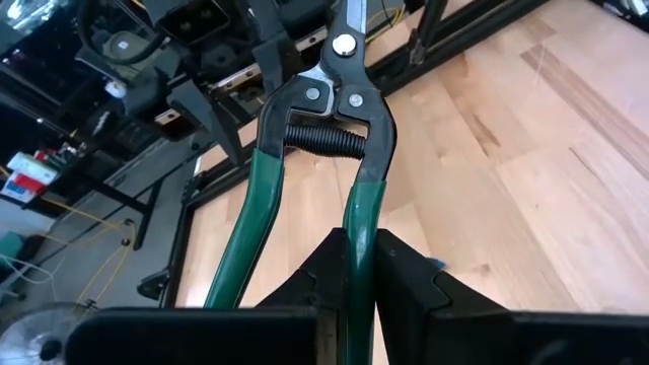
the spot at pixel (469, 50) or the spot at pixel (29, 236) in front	The spot at pixel (469, 50).
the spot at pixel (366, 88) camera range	115 mm.
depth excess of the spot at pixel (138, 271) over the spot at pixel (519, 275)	2179 mm.
